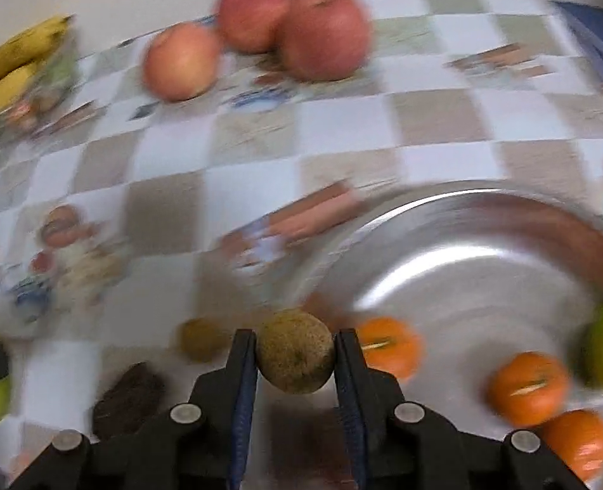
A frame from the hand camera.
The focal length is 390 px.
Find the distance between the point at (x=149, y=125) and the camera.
30.4 centimetres.

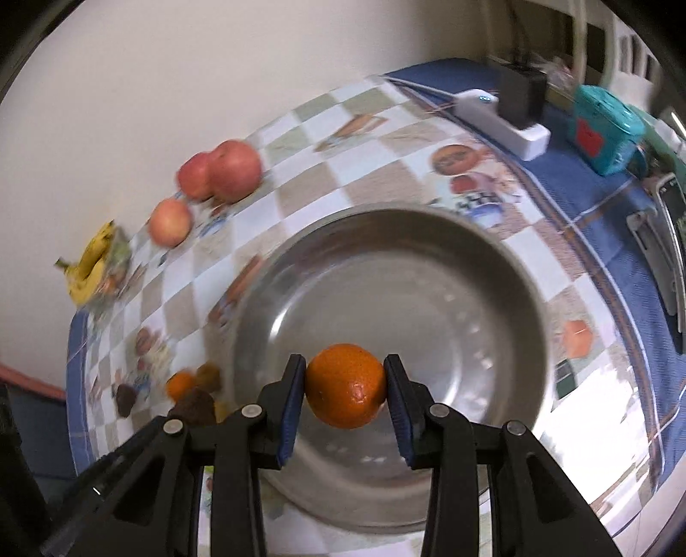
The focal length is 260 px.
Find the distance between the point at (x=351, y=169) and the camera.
24.8 centimetres.

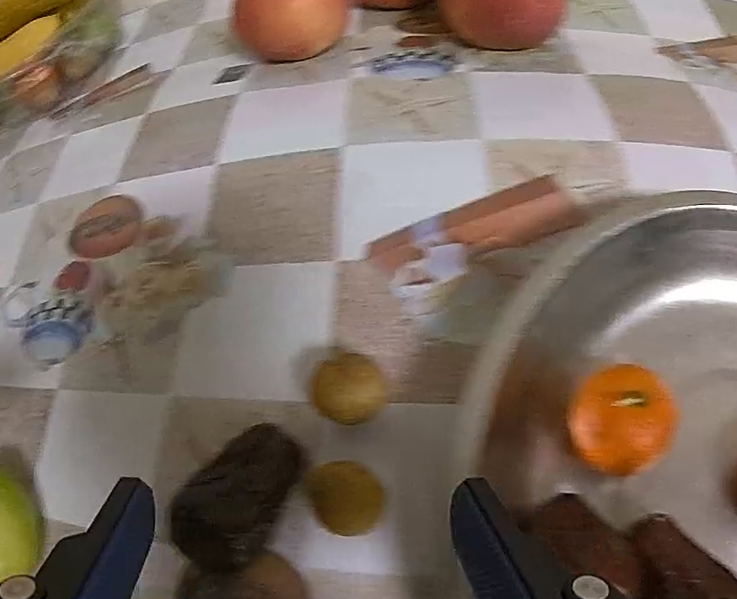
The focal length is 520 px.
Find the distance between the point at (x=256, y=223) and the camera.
23.2 centimetres.

